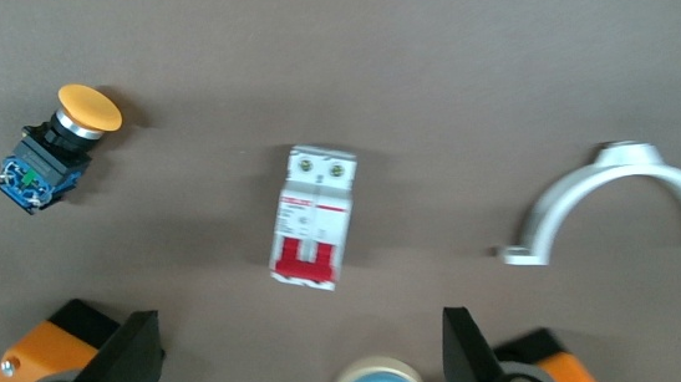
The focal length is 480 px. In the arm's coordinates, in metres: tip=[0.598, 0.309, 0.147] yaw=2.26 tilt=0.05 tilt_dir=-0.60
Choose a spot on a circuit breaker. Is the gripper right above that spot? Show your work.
Circuit breaker: pixel (315, 215)
Where the gripper would land: (318, 235)
Error right in the image: about -0.001 m
Error up in the image: about 0.011 m
Image right, in the arm's axes = (cos(yaw), sin(yaw)) = (cos(2.26), sin(2.26)) = (-0.636, 0.772)
Image up, in the arm's axes = (-sin(yaw), cos(yaw)) = (-0.772, -0.636)
Move = error right * image right + error up * image up = -0.001 * (-0.636, 0.772) + 0.011 * (-0.772, -0.636) = (-0.008, -0.008) m
New position = tip + move = (0.598, 0.309) + (-0.008, -0.008) = (0.590, 0.301) m
Distance to move = sqrt((-0.008)^2 + (-0.008)^2) = 0.011 m
Lined up (within 0.02 m)? 0.011 < 0.02, so yes
